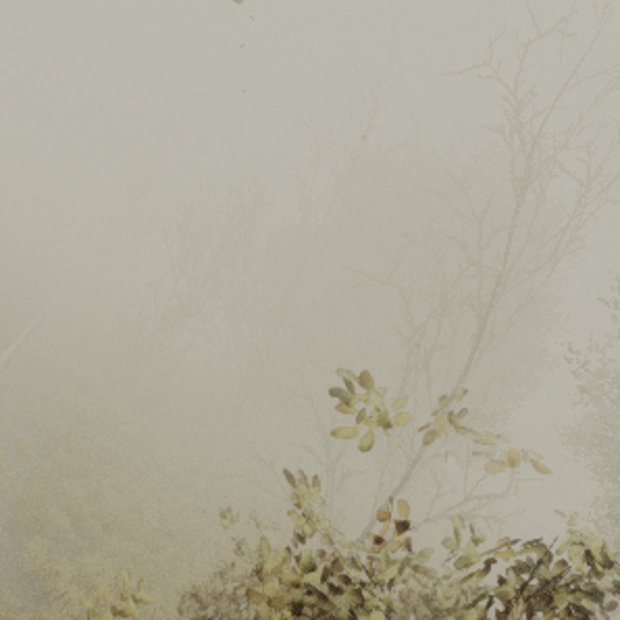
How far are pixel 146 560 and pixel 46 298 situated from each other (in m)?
23.7

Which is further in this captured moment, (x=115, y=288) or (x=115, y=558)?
(x=115, y=288)

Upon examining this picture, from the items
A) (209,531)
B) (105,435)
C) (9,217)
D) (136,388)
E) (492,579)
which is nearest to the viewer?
(209,531)

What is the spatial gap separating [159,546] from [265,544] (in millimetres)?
11415

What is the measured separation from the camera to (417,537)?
27809 mm

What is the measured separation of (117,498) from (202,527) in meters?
2.88

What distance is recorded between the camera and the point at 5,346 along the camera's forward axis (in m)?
21.0

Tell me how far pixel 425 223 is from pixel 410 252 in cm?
160

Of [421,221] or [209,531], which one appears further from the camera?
[421,221]

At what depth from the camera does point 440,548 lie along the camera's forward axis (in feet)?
95.1

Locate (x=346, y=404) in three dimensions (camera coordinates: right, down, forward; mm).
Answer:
(141, 442, 3171)

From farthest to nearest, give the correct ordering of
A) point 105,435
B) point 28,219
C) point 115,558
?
1. point 28,219
2. point 105,435
3. point 115,558

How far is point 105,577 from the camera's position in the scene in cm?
1111

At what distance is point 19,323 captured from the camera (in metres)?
25.0

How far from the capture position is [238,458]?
78.6 feet

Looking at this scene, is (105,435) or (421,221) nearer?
(105,435)

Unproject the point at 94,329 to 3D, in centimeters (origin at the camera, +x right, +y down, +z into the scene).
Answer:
(-1059, 99, 3113)

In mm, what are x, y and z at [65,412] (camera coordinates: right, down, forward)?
(-7325, 3098, 18813)

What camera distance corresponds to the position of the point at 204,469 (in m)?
20.8
